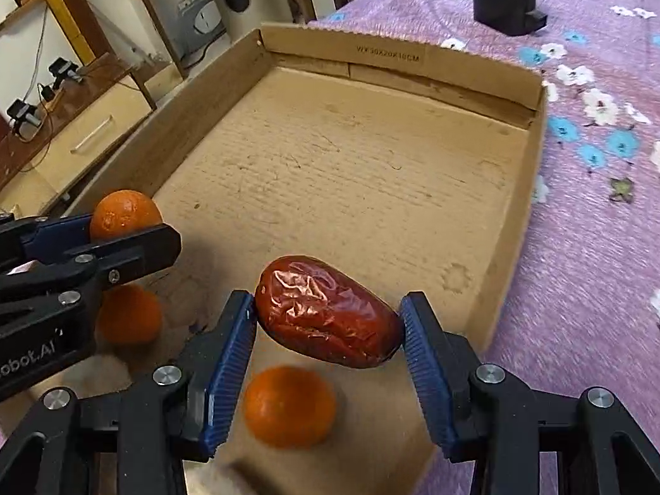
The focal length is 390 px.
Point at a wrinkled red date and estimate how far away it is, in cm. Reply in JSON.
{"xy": [310, 308], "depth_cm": 10.9}
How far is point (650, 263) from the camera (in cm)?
14.3
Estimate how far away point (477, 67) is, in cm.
20.2
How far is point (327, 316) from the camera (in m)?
0.107
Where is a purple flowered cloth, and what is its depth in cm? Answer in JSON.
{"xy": [650, 288], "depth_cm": 13.6}
